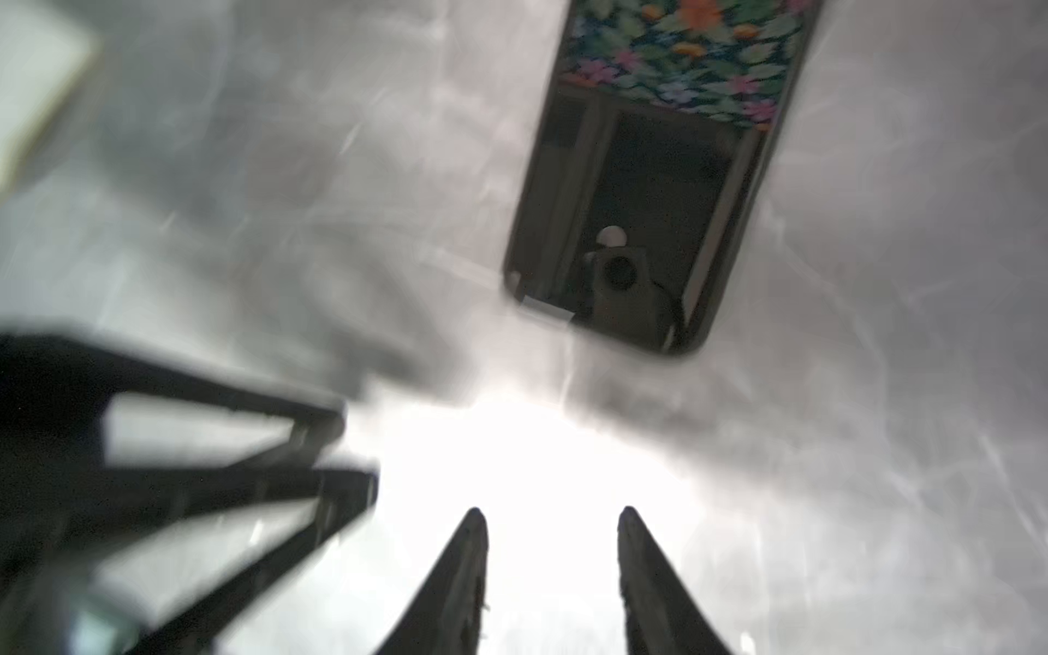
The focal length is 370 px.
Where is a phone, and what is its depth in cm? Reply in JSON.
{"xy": [671, 78], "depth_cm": 12.2}
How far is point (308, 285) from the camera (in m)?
0.154
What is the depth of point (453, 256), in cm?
14.2
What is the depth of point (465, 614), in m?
0.068
